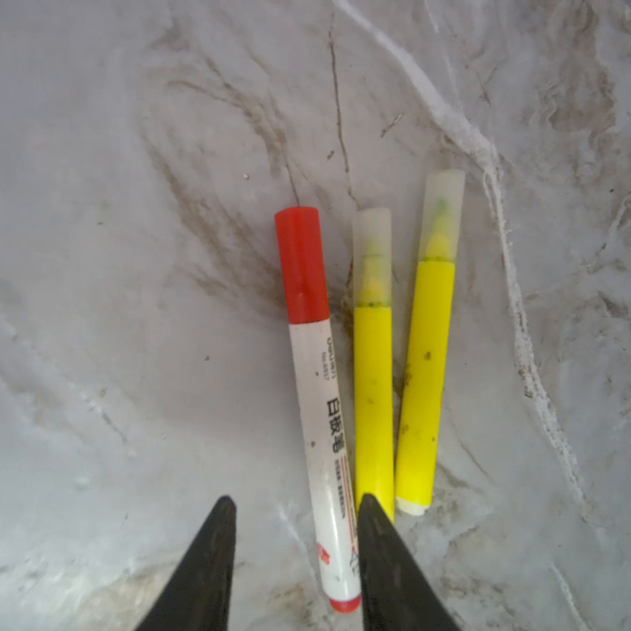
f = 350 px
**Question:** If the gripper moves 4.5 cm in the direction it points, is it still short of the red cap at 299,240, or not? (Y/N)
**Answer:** Y

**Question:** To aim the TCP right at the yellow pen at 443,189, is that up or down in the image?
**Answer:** Up

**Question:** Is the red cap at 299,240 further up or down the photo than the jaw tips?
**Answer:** Up

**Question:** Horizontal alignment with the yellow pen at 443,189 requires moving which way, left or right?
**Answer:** Right

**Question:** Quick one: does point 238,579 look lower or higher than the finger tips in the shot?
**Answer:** Lower

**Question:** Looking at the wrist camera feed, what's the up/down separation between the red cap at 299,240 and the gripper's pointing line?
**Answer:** 5.3 cm up

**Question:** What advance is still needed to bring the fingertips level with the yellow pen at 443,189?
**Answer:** 8.8 cm

